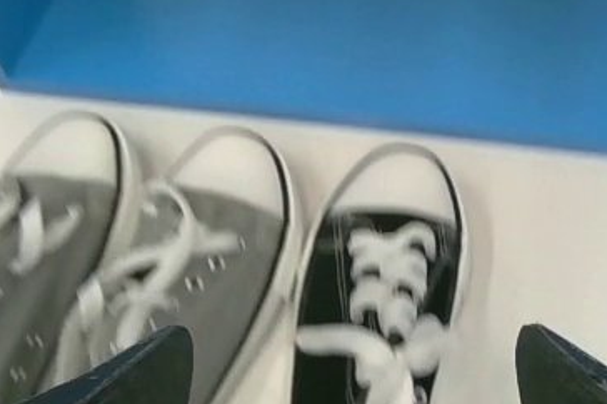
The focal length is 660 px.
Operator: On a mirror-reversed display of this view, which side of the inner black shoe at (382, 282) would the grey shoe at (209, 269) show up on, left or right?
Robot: right
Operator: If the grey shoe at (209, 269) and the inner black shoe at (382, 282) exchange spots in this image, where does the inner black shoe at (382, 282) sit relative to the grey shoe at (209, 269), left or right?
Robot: left
